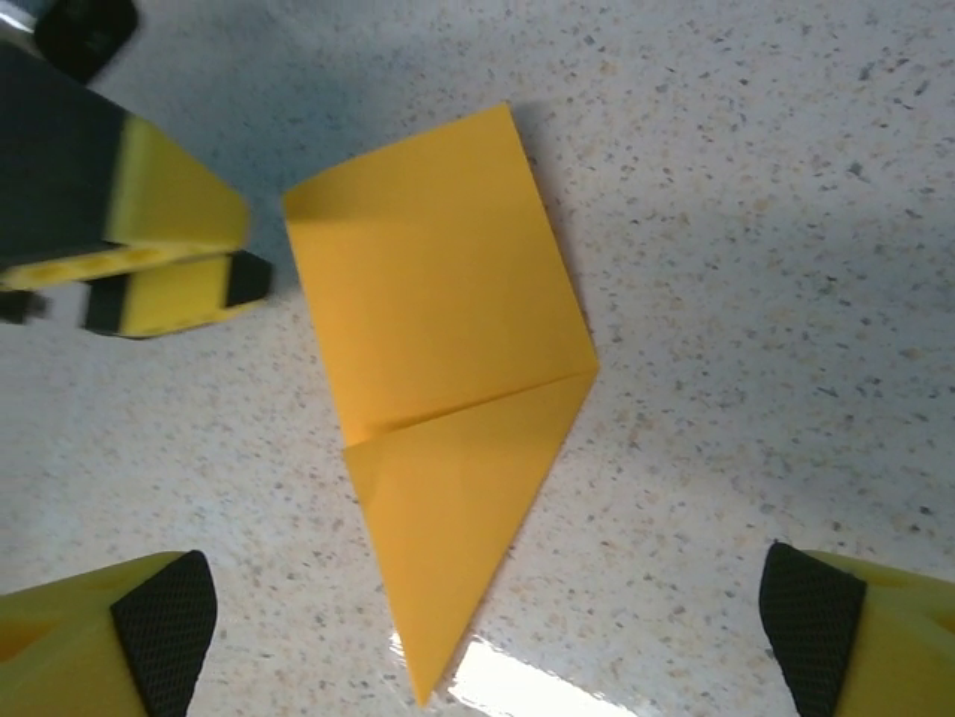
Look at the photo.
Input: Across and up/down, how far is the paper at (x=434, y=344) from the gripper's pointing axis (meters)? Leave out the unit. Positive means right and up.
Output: (-0.019, -0.021)
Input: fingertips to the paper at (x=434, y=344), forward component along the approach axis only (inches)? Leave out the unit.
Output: 5.4
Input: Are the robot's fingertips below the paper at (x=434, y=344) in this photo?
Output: yes
